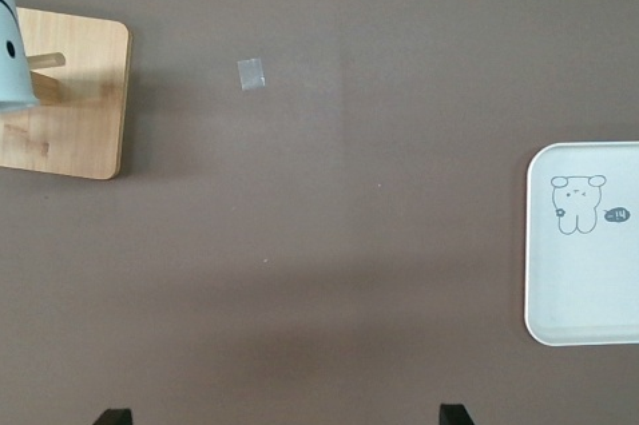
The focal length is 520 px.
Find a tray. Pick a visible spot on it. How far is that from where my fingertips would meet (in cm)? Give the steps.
Where the fingertips would meet: at (289, 418), depth ≈ 16.4 cm
Tray: at (636, 223), depth ≈ 55.4 cm
Forward = object depth - fingertip depth = 55.4 - 16.4 = 39.0 cm
Right of the fingertips ≈ 34.9 cm
Down from the fingertips ≈ -6.1 cm
Distance = √(forward² + right² + down²) = √(39.0² + 34.9² + (-6.1)²) = 52.7 cm
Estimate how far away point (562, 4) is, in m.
0.53
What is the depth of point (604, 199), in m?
0.55
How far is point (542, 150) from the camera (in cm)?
54.1
